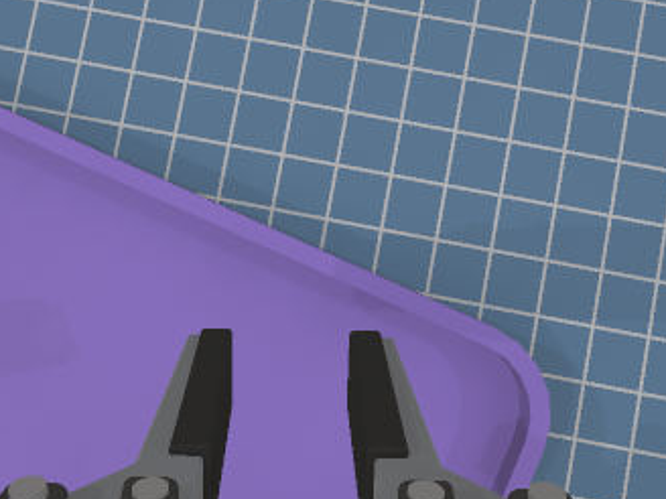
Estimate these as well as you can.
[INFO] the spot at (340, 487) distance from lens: 0.21m.
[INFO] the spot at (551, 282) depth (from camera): 0.21m.
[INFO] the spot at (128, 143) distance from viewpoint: 0.21m.
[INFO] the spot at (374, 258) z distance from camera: 0.21m.
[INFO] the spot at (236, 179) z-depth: 0.21m.
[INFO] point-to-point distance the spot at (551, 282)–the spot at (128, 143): 0.11m.
